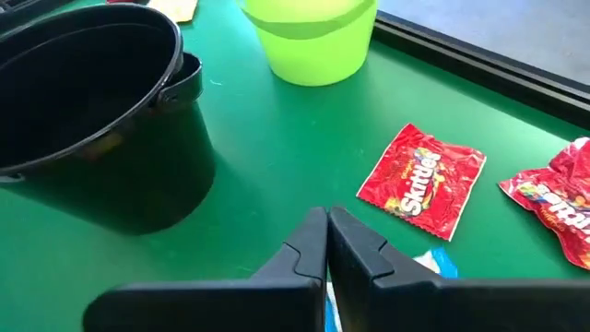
The width across the red packet @ column 418, row 183 works out to 0.071 metres.
